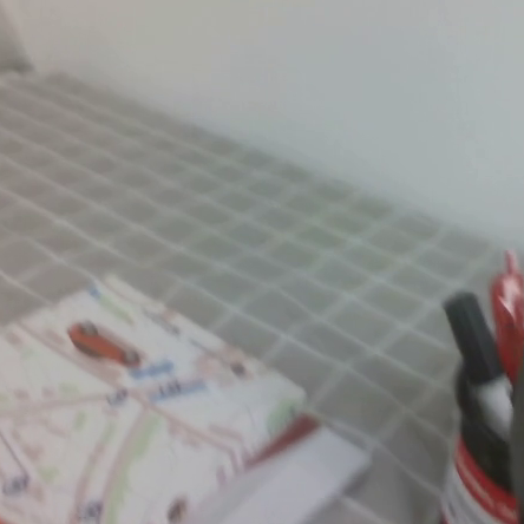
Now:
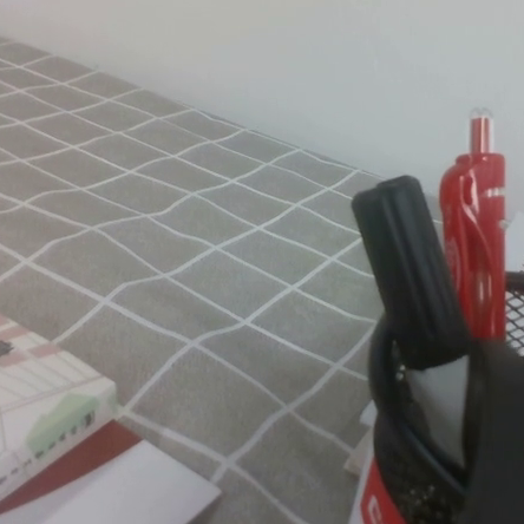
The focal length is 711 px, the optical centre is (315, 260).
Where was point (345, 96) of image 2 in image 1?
[439, 171]
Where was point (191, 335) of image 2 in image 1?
[343, 360]
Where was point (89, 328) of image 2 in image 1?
[279, 355]
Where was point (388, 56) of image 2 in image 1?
[472, 145]
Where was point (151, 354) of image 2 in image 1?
[319, 373]
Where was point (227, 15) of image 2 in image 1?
[348, 110]
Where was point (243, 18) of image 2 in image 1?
[361, 112]
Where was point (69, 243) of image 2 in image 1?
[256, 295]
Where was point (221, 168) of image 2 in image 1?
[347, 229]
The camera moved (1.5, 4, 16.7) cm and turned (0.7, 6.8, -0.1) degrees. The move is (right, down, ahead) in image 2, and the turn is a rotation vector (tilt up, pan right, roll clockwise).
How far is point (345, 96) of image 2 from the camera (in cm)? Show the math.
Match in image 1: (439, 171)
Lens distortion: small
Without the rotation = (439, 171) rotated by (-0.7, -6.8, 0.1) degrees = (353, 181)
Parallax in y = 181 - 96 = 85 px
Pixels from centre = 181 - 260 = -79 px
Depth = (focal length * move down - pixels from centre * move ahead) / parallax = (711 * 4 - (-79) * 16.7) / 85 = (2844 - (-1319.3)) / 85 = 4163.3 / 85 = 49.0 cm
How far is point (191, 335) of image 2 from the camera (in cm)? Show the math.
Match in image 1: (343, 360)
Lens distortion: small
Without the rotation = (343, 360) rotated by (-0.7, -6.8, 0.1) degrees = (258, 369)
Parallax in x = 258 - 191 = 67 px
Pixels from centre = 258 - 315 = -57 px
Depth = (focal length * move right - pixels from centre * move ahead) / parallax = (711 * 1.5 - (-57) * 16.7) / 67 = (1066.5 - (-951.9)) / 67 = 2018.4 / 67 = 30.1 cm
